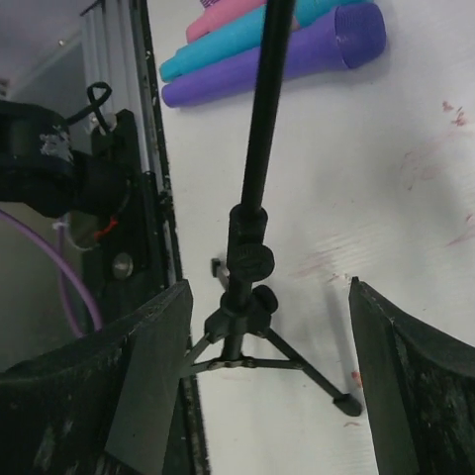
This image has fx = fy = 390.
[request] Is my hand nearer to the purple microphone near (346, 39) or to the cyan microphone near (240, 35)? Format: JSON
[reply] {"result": "purple microphone"}
